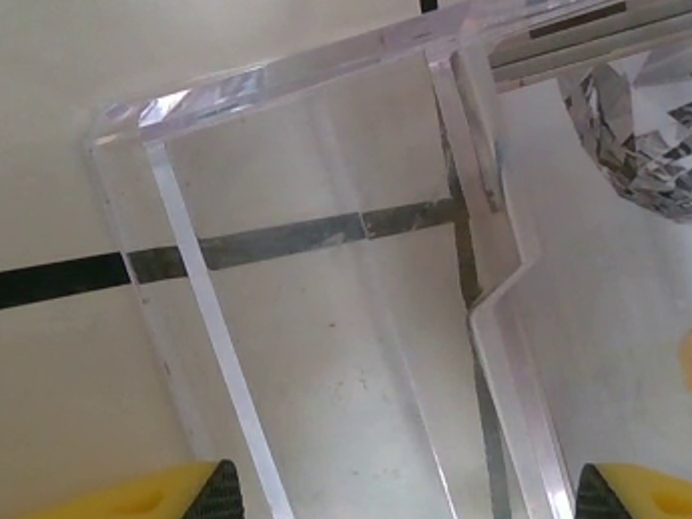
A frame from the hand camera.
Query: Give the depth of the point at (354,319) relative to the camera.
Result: 4.6 in.
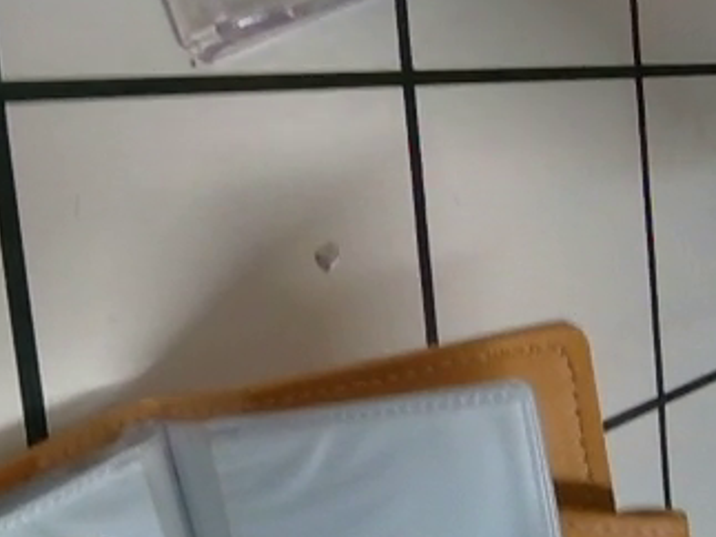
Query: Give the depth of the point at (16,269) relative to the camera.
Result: 5.5 in.
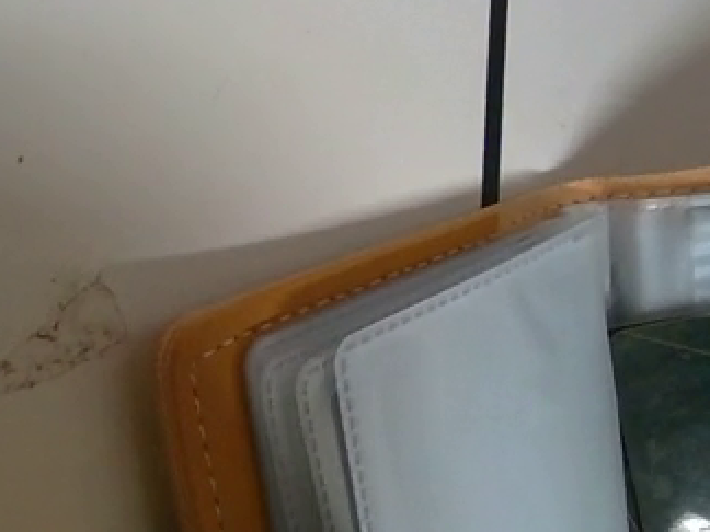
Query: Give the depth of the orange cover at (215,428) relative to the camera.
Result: 3.4 in.
